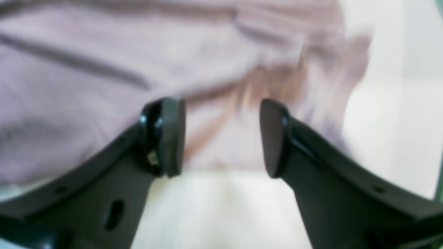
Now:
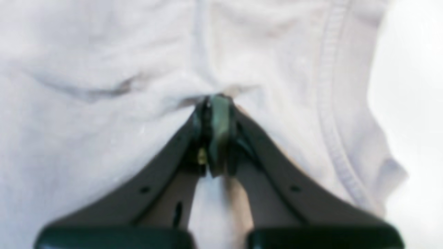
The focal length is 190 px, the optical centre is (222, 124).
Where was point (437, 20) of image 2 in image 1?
[361, 152]
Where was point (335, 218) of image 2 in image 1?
on the gripper
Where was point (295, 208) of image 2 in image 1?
on the gripper
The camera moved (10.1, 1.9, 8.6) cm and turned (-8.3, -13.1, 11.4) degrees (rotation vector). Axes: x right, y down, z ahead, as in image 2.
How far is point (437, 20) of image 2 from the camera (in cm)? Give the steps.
Same point in image 1: (361, 152)
Lens distortion: too large to triangulate
Estimated depth ≈ 9.2 cm
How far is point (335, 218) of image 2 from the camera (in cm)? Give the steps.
Same point in image 1: it moves with the camera, so can't triangulate
Estimated depth ≈ 4.8 cm
